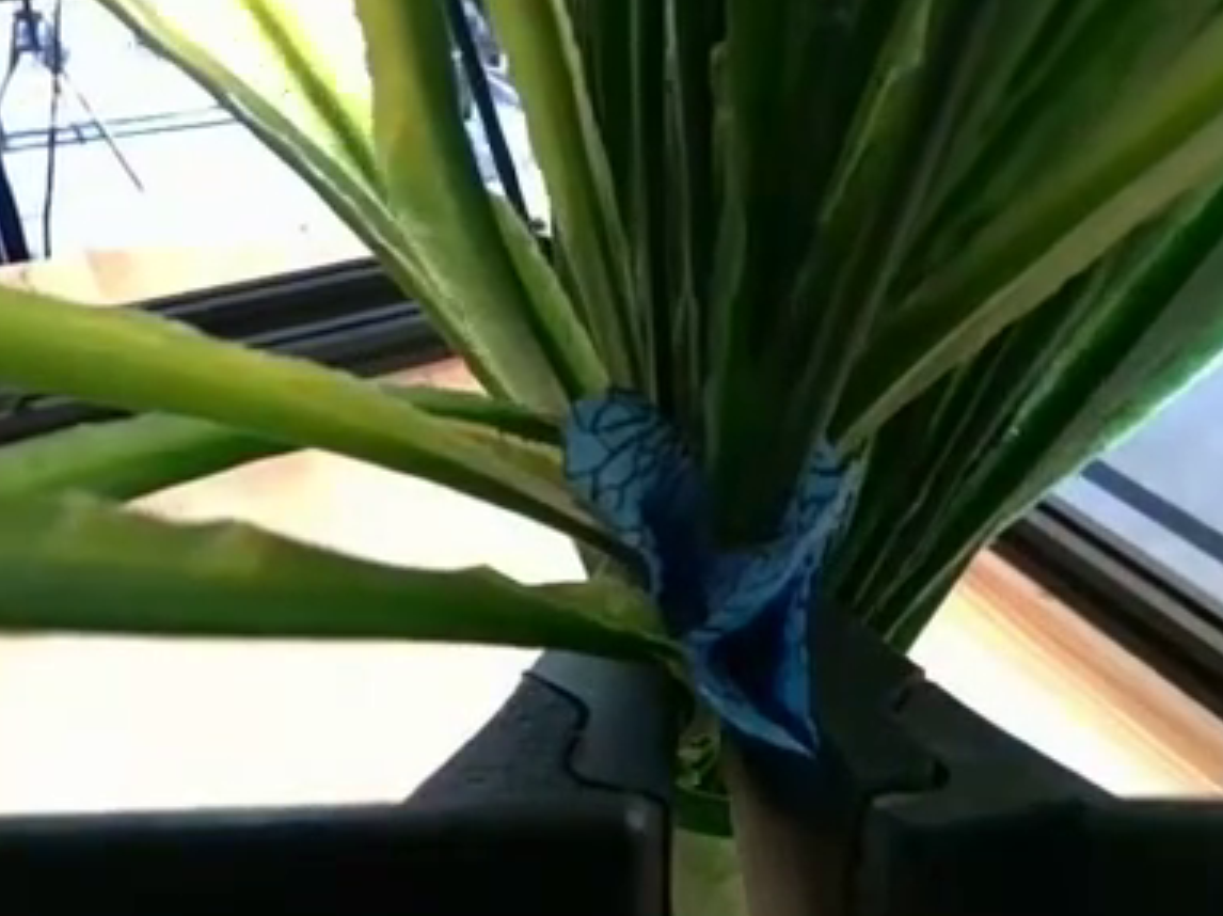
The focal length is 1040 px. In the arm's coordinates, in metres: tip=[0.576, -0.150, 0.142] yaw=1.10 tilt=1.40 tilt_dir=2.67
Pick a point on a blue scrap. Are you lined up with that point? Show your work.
Blue scrap: pixel (696, 549)
Going straight down, the gripper lands at: (713, 591)
Error right in the picture ~ -0.004 m
Error up in the picture ~ -0.011 m (measured parallel to the ground, though from here the point appears above the landing spot)
Picture right, in the arm's axes = (cos(yaw), sin(yaw)) = (cos(1.10), sin(1.10)) = (0.454, 0.891)
Picture up, in the arm's axes = (-sin(yaw), cos(yaw)) = (-0.891, 0.454)
Move = error right * picture right + error up * picture up = -0.004 * (0.454, 0.891) + (-0.011) * (-0.891, 0.454) = (0.008, -0.009) m
New position = tip + move = (0.576, -0.150) + (0.008, -0.009) = (0.584, -0.159) m
Distance to move = sqrt(0.008**2 + (-0.009)**2) = 0.012 m
Lined up (within 0.02 m)? 0.012 < 0.02, so yes
